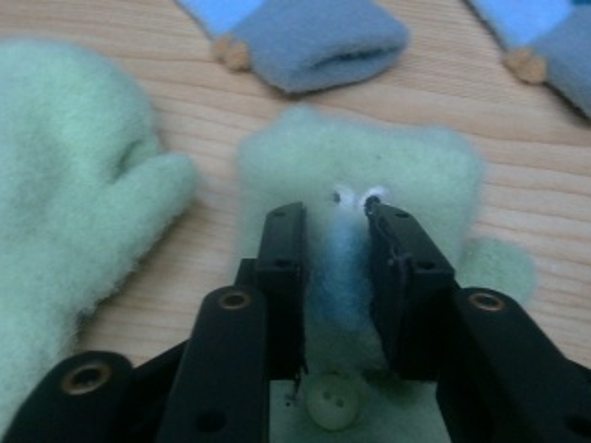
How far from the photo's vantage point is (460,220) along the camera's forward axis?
92 mm

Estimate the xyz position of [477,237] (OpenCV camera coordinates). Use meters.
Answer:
(0.059, 0.005, 0.130)

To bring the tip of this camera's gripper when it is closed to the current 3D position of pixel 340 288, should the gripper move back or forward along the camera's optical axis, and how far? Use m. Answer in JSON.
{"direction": "back", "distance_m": 0.024}

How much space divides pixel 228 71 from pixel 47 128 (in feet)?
0.242

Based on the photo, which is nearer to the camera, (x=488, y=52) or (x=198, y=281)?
(x=198, y=281)

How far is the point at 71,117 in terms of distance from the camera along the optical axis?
0.113 meters

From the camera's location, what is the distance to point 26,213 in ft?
0.335

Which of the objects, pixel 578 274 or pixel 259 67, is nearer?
pixel 578 274

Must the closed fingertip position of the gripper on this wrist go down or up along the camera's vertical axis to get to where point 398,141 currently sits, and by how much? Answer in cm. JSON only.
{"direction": "up", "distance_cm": 2.5}

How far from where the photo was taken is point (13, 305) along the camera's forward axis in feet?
0.305

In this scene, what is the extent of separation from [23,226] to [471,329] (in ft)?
0.343

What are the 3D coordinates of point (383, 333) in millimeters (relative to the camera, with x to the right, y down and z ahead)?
(17, 22, 79)

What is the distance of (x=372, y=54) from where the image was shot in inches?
5.92

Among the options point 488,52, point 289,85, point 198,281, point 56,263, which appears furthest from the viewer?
point 488,52

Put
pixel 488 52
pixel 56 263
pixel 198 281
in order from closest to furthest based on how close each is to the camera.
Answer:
pixel 56 263 → pixel 198 281 → pixel 488 52

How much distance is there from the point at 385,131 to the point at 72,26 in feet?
0.492

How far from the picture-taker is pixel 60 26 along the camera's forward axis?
16.9cm

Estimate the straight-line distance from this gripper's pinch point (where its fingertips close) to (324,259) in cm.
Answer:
2.3

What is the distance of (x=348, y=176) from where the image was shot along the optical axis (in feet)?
0.305

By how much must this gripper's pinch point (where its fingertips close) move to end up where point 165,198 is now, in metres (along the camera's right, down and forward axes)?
(-0.046, -0.013, 0.001)

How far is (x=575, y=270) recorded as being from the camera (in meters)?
0.126

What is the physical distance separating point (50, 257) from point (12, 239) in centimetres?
1.1

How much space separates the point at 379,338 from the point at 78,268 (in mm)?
74

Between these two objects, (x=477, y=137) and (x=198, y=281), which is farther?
(x=477, y=137)

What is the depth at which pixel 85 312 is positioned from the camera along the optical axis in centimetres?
10.0

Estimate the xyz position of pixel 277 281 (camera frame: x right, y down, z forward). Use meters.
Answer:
(-0.003, 0.010, 0.069)

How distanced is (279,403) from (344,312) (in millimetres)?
23
